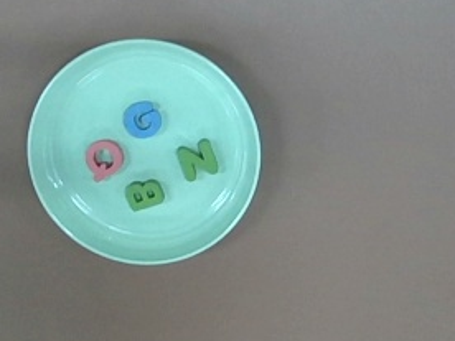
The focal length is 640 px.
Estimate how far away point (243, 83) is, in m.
0.553
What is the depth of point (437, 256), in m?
0.584
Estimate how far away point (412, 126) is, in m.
0.557
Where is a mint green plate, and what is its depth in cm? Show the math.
Position in the image: (155, 205)
Edges: (28, 152), (259, 152)
Span in pixels = 259 - 28 = 231 px
True span ≈ 19.7 cm
Distance from the camera = focal length × true span / span in pixels = 640 × 19.7 / 231 = 54.6 cm
